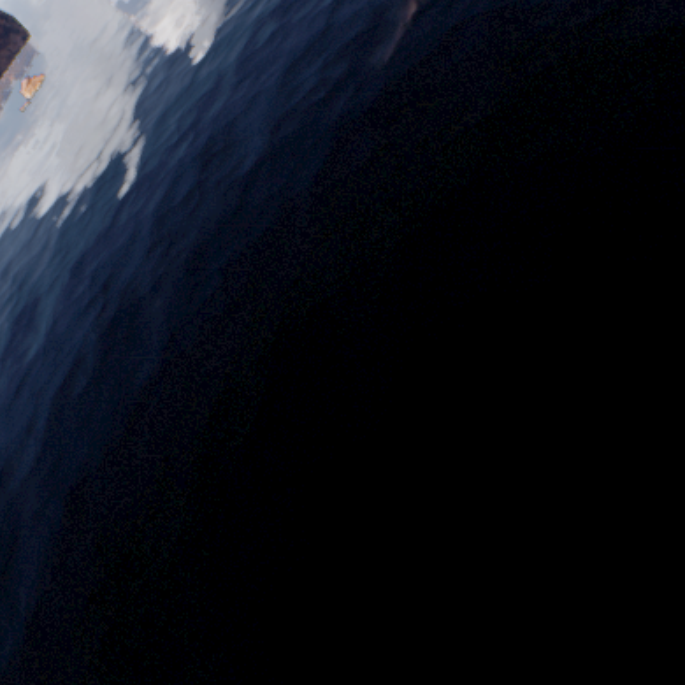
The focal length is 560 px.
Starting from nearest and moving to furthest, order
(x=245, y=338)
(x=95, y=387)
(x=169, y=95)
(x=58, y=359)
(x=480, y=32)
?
1. (x=245, y=338)
2. (x=480, y=32)
3. (x=95, y=387)
4. (x=58, y=359)
5. (x=169, y=95)

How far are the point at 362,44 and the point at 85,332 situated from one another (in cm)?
3388

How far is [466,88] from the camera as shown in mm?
36688

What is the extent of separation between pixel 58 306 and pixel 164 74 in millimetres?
35172

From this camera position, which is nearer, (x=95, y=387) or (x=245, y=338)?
(x=245, y=338)

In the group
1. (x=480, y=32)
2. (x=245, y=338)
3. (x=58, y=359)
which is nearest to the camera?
(x=245, y=338)

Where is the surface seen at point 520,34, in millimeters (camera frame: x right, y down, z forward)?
(10551, -18841, 36443)

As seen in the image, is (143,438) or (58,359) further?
(58,359)

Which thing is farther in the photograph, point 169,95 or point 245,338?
point 169,95

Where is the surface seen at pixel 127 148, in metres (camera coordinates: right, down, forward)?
(-26.03, -23.31, 64.73)

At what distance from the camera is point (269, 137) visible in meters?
47.1

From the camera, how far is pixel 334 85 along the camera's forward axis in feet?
149

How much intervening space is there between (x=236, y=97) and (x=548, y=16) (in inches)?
1177

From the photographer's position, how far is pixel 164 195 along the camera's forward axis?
52875 mm

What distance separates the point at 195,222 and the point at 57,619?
3146 cm

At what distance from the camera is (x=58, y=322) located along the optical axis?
5211 centimetres

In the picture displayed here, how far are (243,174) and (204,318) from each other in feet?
47.1

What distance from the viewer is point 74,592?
3262 centimetres

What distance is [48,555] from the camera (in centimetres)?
3568

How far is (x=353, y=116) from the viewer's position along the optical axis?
41.8 meters

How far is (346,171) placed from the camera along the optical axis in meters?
39.1

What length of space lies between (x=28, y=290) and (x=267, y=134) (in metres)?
34.3

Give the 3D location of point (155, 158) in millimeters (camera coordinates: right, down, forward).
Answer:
(-20336, -19752, 58419)
